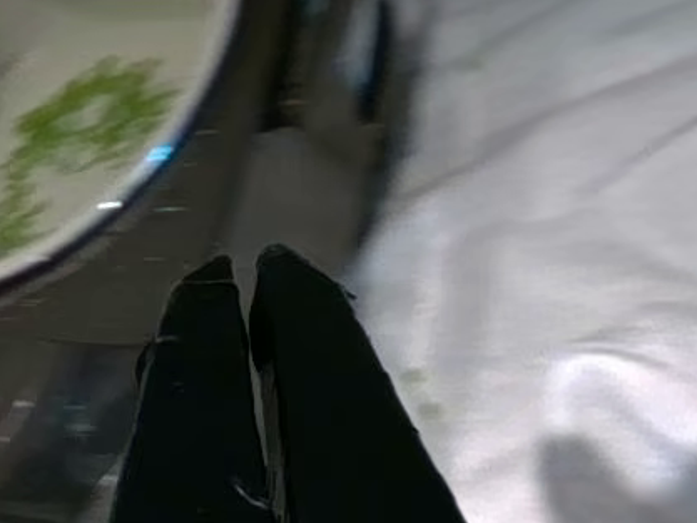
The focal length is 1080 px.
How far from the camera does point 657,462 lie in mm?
430

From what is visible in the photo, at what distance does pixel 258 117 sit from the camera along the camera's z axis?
403mm

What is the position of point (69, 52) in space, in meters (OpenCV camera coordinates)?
(-0.152, -0.114, 0.586)

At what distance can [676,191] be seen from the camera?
19.36 inches

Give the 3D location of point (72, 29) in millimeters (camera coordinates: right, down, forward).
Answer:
(-149, -125, 581)

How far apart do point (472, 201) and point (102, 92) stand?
20.7 cm

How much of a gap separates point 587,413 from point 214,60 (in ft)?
0.66

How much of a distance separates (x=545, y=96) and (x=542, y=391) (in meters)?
0.14

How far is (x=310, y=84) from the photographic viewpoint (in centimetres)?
42.1

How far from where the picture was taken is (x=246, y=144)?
1.308ft

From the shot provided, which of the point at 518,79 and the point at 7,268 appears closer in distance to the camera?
the point at 7,268

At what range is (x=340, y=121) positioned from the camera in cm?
46.7

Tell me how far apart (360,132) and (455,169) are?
52 millimetres

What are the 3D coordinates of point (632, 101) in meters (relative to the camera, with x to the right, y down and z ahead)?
(0.123, -0.069, 0.511)

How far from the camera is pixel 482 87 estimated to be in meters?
0.55

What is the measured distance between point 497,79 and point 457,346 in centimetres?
13.7

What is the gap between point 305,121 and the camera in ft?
1.40

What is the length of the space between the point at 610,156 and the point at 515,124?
0.150 feet

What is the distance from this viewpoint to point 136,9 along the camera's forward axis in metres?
0.57
